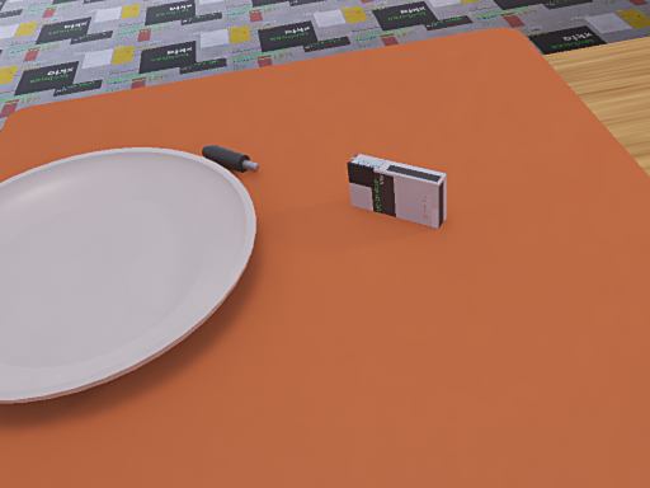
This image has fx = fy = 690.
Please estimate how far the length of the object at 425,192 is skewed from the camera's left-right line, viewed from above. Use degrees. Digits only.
31

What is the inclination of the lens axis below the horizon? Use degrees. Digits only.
40

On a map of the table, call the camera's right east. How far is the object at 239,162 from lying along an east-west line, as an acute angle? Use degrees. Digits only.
36

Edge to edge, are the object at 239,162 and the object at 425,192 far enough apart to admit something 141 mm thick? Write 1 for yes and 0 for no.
0

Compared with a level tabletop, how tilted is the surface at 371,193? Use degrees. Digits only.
90

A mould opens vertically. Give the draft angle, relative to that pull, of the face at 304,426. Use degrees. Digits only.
90

